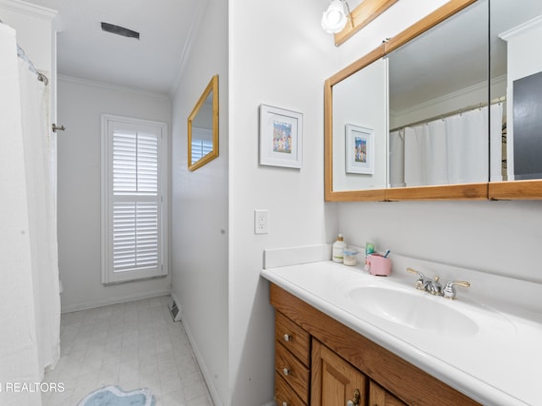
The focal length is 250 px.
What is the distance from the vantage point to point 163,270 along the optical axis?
10.6ft

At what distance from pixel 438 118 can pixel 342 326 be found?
91cm

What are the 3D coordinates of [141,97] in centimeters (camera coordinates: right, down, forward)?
(-156, -128, 315)

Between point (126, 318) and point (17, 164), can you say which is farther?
point (126, 318)

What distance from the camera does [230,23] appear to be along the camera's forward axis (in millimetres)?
1253

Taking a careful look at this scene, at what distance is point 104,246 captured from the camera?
117 inches

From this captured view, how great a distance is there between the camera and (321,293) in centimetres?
96

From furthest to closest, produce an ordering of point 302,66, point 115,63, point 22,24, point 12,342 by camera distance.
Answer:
point 115,63
point 22,24
point 302,66
point 12,342

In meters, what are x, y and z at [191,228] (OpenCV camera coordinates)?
(-0.64, 0.21, 2.12)

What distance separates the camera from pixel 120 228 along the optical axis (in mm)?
3034

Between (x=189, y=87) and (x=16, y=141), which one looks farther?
(x=189, y=87)

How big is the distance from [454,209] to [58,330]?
99.0 inches

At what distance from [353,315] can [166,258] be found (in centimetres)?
294

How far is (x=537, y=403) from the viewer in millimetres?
416

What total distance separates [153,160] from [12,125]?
2.16 meters

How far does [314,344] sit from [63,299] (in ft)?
9.86

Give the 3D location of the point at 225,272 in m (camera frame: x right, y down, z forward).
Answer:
(-0.23, 0.36, 1.31)

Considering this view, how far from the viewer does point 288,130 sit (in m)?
1.38

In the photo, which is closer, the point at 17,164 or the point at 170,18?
the point at 17,164

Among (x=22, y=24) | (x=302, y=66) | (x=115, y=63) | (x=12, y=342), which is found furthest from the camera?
(x=115, y=63)

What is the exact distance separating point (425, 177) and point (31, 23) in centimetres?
270

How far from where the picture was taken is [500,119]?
82 cm

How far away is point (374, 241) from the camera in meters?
1.33
